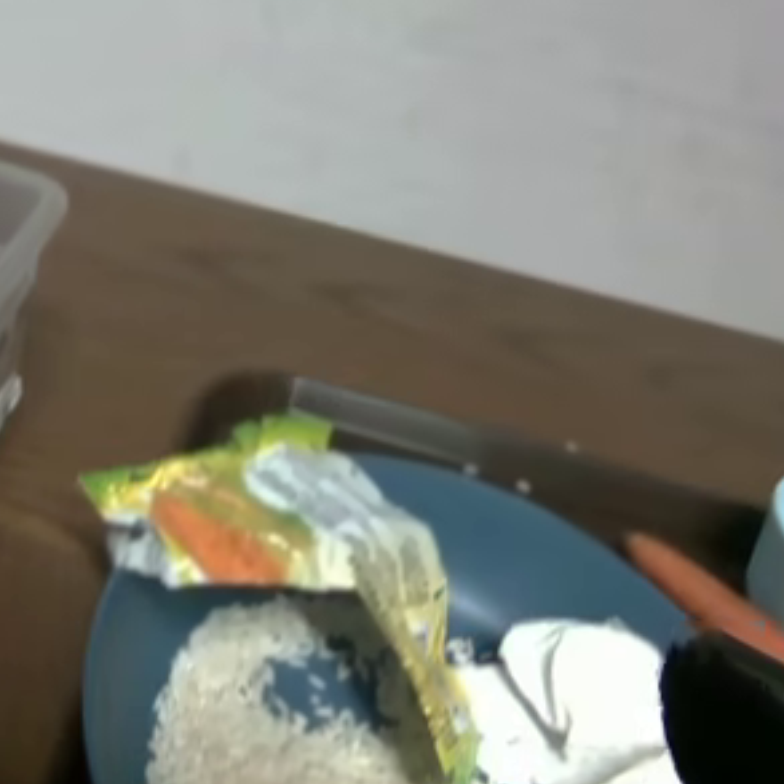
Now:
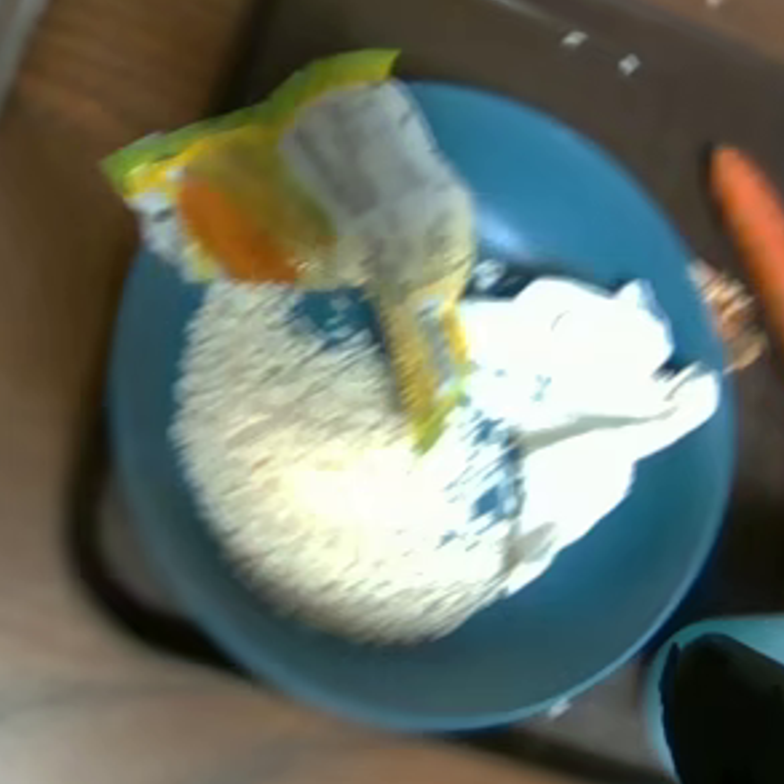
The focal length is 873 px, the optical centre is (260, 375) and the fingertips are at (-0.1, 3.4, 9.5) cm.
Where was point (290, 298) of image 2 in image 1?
[265, 675]
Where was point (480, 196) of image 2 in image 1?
[439, 544]
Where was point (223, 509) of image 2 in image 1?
out of view
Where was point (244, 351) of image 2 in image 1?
[223, 730]
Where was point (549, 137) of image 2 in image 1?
[488, 495]
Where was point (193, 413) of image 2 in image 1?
out of view
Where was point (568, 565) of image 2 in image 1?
out of view
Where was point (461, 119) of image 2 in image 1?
[400, 491]
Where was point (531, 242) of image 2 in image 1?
[495, 610]
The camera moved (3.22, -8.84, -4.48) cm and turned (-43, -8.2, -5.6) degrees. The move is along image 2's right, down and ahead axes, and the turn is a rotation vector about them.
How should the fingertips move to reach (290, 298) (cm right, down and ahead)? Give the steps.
Same point in image 1: (265, 675)
Lens distortion: small
With the camera's turn undone = (265, 675) rotated by (43, 8.2, 5.6) degrees = (403, -9)
Shift in y = -9 - 298 = -307 px
Pixels from centre = -9 - 375 = -384 px
Depth = (focal length * move down - pixels from centre * move ahead) / shift = (873 * (-8.84) - (-384) * (-4.48)) / (-307) = (-7717.32 - 1720.32) / (-307) = -9437.64 / (-307) = 30.7 cm
Right of the camera = (x - centre x) * depth / focal length = (290 - 260) * 30.7 / 873 = 1.1 cm
Down from the camera = (y - centre y) * depth / focal length = (298 - 375) * 30.7 / 873 = -2.7 cm
Offset = (right, down, depth) - fingertips = (1.1, -2.7, 30.7) - (-0.1, 3.4, 9.5) = (1.2, -6.1, 21.2) cm
Would the fingertips close on that exact spot? no
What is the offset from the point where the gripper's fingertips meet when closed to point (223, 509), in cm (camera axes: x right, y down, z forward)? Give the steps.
Same point in image 1: out of view, so can't triangulate
Estimated depth ≈ 28.8 cm
Right of the camera = (x - centre x) * depth / focal length = (223 - 260) * 28.8 / 873 = -1.2 cm
Down from the camera = (y - centre y) * depth / focal length = (509 - 375) * 28.8 / 873 = 4.4 cm
Offset = (right, down, depth) - fingertips = (-1.2, 4.4, 28.8) - (-0.1, 3.4, 9.5) = (-1.1, 1.0, 19.3) cm
Would the fingertips close on that exact spot? no
